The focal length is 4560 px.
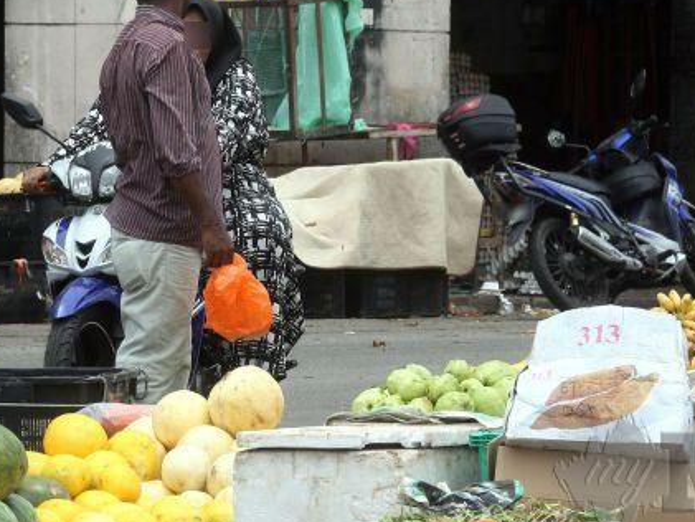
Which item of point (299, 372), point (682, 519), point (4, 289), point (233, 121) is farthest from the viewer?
point (4, 289)

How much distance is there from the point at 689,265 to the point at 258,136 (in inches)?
521

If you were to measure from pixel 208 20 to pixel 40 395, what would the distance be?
1927mm

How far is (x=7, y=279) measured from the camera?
2841cm

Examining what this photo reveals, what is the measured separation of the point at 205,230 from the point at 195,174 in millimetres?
217

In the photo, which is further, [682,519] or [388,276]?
[388,276]

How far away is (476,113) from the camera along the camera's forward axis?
2998cm

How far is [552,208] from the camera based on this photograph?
29628 millimetres

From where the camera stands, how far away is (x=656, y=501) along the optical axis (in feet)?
44.0

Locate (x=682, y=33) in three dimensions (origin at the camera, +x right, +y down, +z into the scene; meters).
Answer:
(2.83, -1.92, 38.54)

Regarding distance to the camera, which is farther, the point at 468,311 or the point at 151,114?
the point at 468,311

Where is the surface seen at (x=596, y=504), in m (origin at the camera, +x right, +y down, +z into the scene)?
(0.74, 0.72, 13.57)

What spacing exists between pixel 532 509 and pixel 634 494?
1.68m

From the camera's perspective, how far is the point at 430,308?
99.2 ft

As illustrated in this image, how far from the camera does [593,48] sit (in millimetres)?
39024

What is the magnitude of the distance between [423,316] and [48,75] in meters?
2.96

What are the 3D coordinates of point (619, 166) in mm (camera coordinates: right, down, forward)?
(1843, -642, 30831)

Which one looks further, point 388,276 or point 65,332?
point 388,276

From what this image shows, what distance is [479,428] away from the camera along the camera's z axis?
46.8ft

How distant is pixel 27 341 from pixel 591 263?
447 cm

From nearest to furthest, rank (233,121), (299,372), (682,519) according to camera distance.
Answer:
(682,519), (233,121), (299,372)

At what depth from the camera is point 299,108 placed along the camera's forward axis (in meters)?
31.2

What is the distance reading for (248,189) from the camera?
17.7 m
